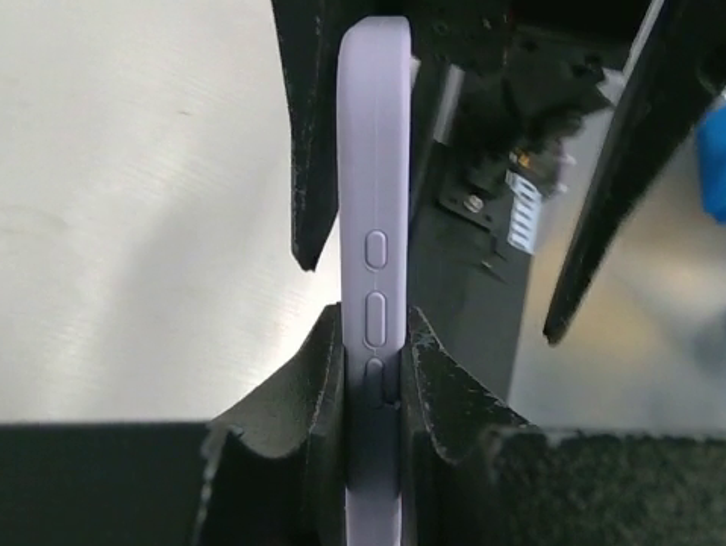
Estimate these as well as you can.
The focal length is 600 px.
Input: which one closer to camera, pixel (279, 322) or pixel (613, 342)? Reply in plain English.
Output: Pixel (279, 322), by the look of it.
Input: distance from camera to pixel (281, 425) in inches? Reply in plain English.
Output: The depth is 3.0 inches.
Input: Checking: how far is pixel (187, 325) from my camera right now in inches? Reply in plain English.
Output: Close to 16.1 inches.
